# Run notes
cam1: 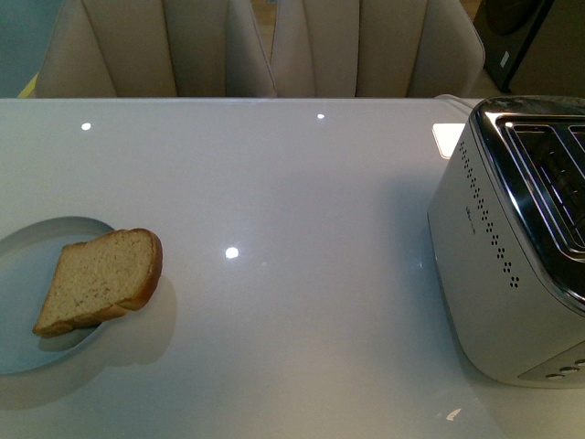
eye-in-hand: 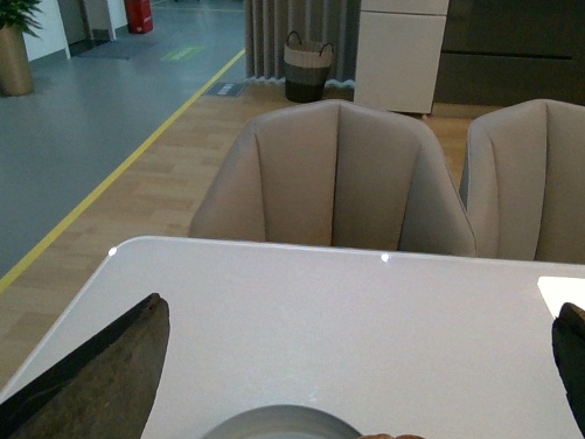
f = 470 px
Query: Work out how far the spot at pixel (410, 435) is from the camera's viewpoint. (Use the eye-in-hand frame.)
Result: around 0.406 m
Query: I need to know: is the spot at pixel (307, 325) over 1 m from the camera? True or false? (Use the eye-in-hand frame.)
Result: false
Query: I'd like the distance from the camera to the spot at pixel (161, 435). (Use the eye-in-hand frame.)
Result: around 0.461 m
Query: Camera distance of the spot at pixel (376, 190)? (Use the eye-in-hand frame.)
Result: around 0.797 m
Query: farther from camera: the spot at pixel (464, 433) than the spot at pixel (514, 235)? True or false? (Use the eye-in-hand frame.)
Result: false
